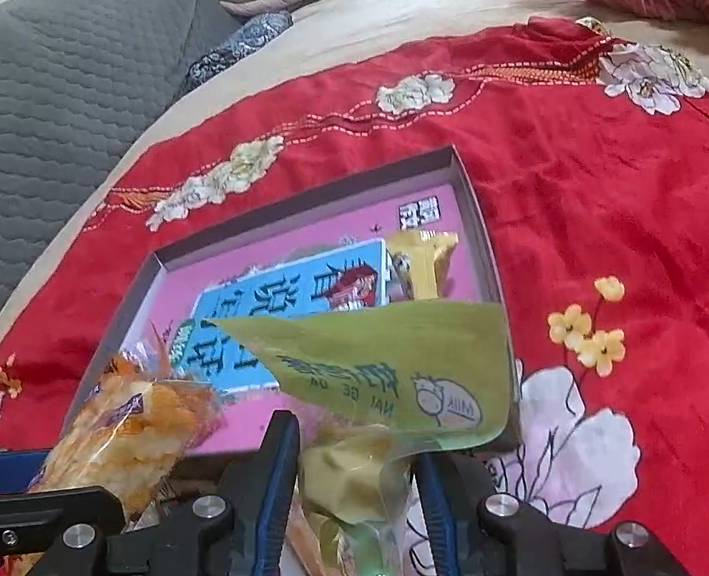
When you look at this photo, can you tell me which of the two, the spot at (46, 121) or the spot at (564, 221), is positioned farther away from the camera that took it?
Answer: The spot at (46, 121)
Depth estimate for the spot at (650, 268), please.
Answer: 0.210 m
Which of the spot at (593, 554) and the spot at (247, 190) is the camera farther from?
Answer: The spot at (247, 190)
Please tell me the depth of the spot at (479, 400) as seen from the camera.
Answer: 0.090 m
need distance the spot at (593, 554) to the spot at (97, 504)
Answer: 0.131 m
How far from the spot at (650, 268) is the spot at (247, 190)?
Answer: 0.391 m
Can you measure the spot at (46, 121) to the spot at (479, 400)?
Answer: 1.065 m
